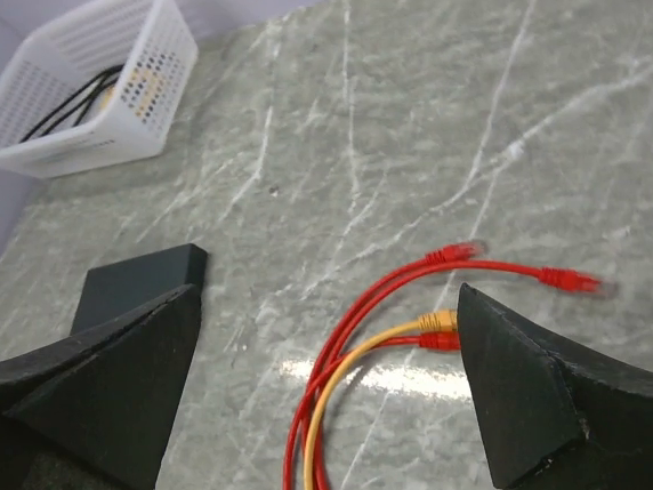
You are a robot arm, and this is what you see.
Give the depth of the surface at x=539, y=352 relative to the camera. I need it in cm.
Close to 8.9 cm.
The surface at x=384, y=31 nearer to the lens than the surface at x=413, y=213?
no
depth from camera for the surface at x=246, y=155
I need it in cm.
51.4 cm.
Need to know the nearer one: the surface at x=643, y=221 or the surface at x=118, y=105.
the surface at x=643, y=221
Find the distance between the surface at x=457, y=157 and the camera. I need it in cm.
About 37.8 cm from the camera.
